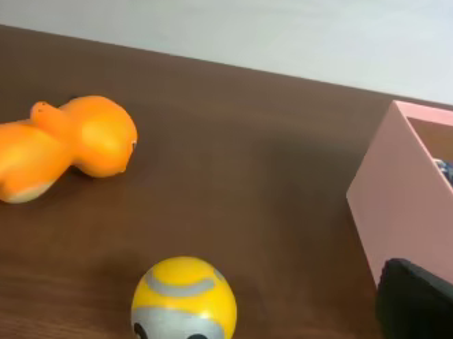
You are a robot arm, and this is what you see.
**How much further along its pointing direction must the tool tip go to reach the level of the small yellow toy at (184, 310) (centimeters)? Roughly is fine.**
9 centimeters ahead.

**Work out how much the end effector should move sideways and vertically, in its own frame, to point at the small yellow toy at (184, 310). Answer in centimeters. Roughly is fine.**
The gripper should go 1 centimeter right and 11 centimeters down.

